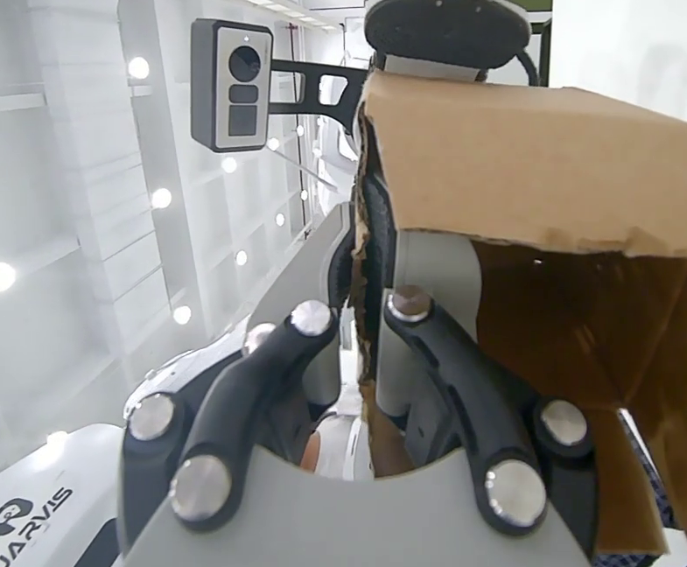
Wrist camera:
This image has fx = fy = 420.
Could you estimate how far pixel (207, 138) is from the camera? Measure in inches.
8
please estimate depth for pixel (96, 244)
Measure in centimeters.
423
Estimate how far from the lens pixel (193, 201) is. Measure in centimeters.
513
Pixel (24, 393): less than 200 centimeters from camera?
No.
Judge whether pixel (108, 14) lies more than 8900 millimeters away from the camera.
No.
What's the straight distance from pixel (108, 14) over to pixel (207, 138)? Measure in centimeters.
508
